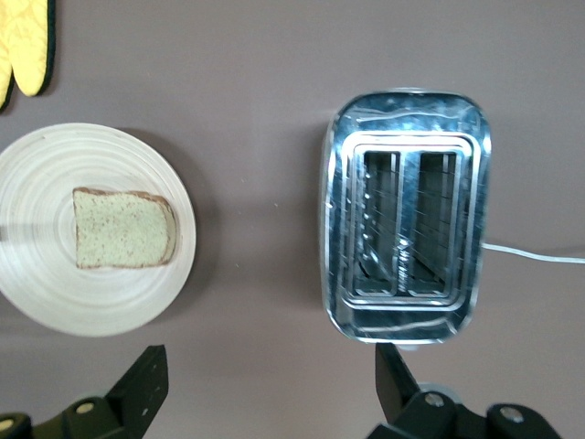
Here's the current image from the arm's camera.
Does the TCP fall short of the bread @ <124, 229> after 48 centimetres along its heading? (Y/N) N
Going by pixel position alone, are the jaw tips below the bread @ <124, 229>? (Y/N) Y
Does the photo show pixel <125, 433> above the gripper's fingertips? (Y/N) N
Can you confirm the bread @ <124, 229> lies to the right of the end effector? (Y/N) N
